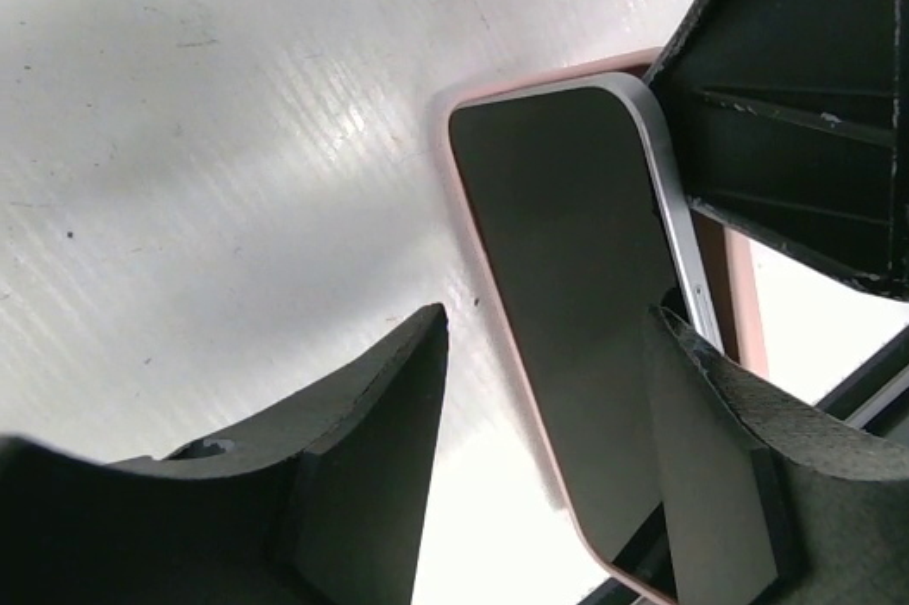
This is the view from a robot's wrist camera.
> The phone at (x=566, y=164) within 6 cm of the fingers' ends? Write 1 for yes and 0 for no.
1
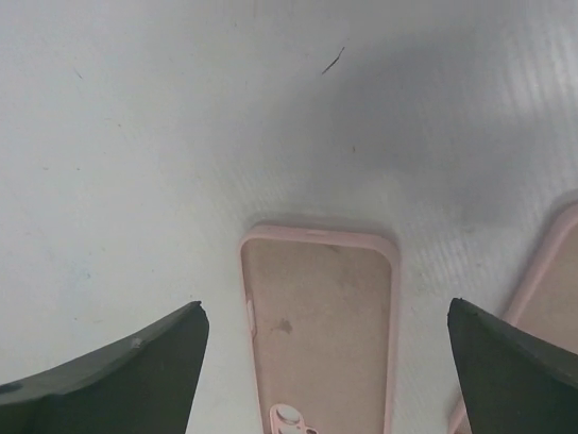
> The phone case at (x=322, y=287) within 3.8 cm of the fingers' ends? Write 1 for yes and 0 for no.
0
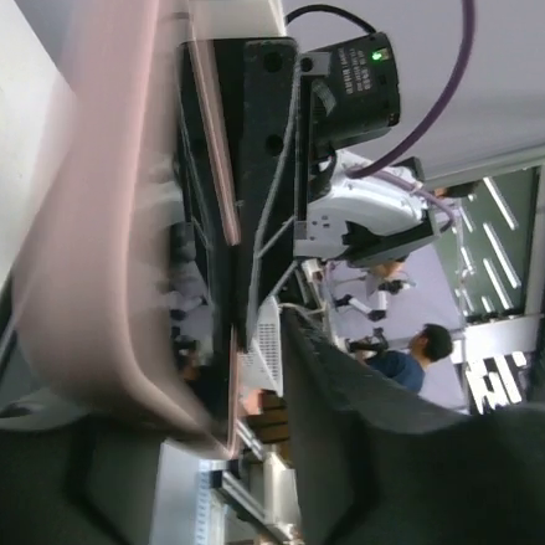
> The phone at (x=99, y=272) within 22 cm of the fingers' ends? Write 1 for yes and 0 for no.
1
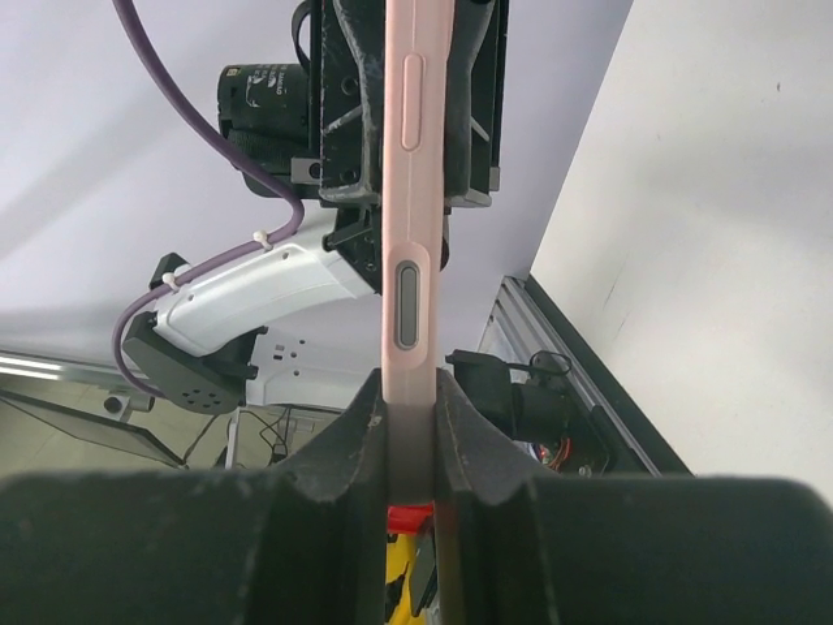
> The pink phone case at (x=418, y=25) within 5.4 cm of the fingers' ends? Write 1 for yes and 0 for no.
0
